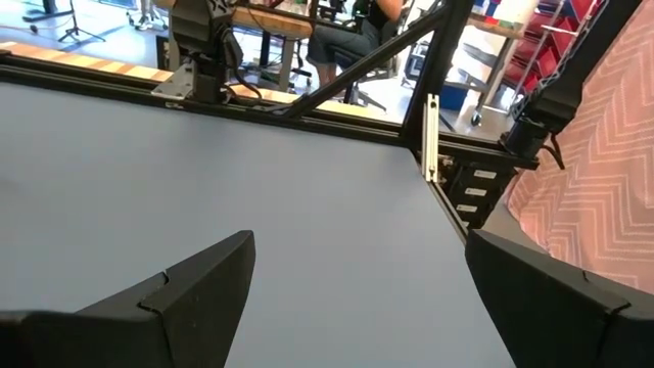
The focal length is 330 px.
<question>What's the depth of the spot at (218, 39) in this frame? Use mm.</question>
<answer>Roughly 494 mm.</answer>
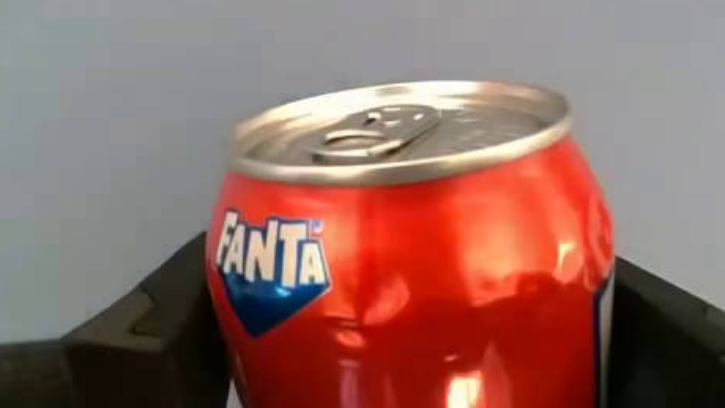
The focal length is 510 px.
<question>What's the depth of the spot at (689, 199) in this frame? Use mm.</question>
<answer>Roughly 188 mm.</answer>
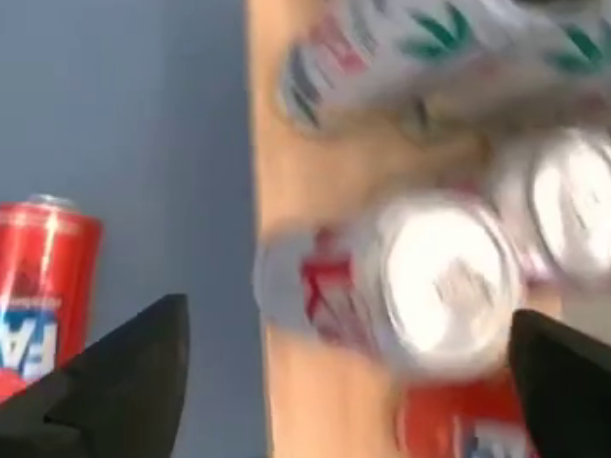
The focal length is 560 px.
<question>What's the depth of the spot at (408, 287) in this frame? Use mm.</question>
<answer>Roughly 170 mm.</answer>
